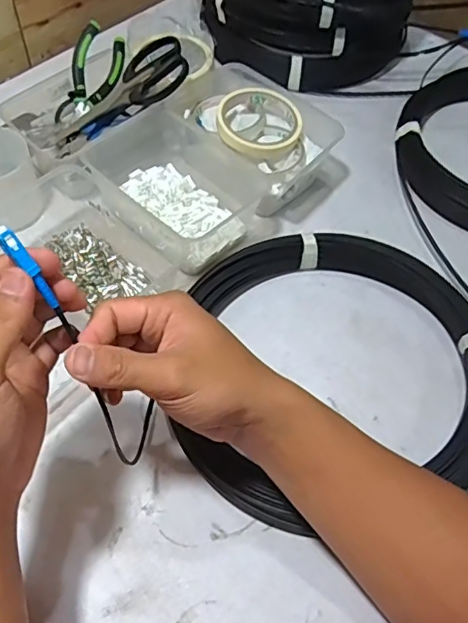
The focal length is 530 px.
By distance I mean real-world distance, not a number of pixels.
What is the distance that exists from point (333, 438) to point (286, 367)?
17.6 centimetres

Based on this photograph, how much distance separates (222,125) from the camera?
1.878 ft

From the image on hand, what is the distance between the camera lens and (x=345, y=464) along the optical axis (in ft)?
1.063

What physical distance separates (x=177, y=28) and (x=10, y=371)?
1.706 feet

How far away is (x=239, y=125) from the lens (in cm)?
61.3

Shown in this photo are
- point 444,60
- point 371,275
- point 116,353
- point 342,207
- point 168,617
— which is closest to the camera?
point 116,353

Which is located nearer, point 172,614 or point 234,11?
point 172,614

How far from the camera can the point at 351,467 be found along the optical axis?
32.5 centimetres

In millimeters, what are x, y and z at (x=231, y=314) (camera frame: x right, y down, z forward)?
(-2, 4, 524)

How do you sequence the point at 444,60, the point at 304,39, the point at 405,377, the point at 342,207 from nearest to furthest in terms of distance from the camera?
1. the point at 405,377
2. the point at 342,207
3. the point at 304,39
4. the point at 444,60

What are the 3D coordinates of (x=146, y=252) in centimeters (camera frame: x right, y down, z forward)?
(-9.3, -6.1, 56.4)

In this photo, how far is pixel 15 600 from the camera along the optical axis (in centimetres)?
27.5

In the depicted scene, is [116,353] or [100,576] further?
[100,576]

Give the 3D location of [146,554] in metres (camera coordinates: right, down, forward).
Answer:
(-0.067, 0.186, 0.390)

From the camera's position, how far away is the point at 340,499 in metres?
0.326

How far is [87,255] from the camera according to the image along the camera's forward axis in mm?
542

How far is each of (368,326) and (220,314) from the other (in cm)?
14.4

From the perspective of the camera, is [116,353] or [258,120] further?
[258,120]

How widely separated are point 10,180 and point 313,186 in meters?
0.333

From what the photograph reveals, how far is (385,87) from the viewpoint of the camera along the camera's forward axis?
2.413 ft

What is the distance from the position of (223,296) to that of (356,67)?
1.512 ft

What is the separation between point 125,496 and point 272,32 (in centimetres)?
58.8

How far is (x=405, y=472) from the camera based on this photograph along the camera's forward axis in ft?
1.120
